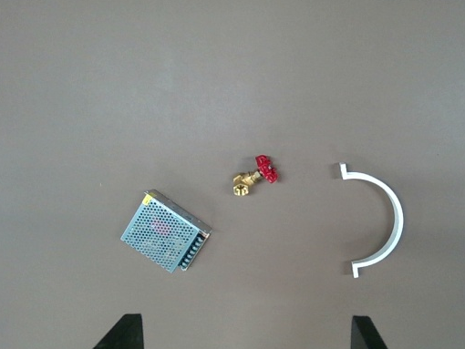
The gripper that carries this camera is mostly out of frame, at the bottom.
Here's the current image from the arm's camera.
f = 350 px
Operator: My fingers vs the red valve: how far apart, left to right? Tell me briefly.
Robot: 0.3 inches right or so.
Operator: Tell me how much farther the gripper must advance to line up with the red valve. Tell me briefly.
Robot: Close to 16.2 inches.
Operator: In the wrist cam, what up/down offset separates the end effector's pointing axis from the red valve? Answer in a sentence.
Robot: Nudge it 3.0 inches up.
